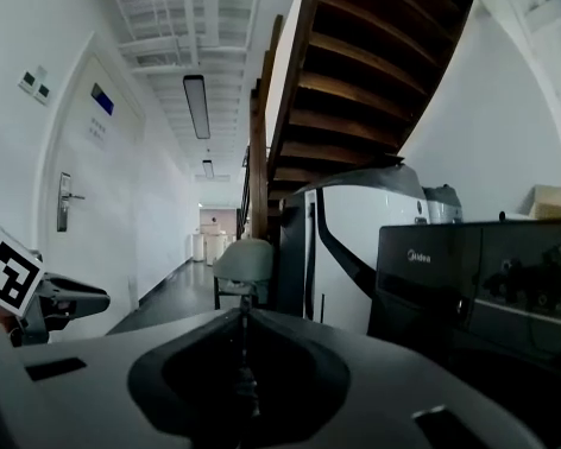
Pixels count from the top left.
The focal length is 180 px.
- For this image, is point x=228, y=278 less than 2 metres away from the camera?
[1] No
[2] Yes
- 2
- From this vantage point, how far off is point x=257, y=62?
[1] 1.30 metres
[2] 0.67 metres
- 1
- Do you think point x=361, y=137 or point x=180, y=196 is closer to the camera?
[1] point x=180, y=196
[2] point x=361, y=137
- 2
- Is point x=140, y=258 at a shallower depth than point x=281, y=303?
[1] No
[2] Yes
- 1
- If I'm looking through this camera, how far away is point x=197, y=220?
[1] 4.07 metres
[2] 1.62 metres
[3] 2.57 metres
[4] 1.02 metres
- 1
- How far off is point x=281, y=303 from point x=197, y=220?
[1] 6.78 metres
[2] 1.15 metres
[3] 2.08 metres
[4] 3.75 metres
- 4
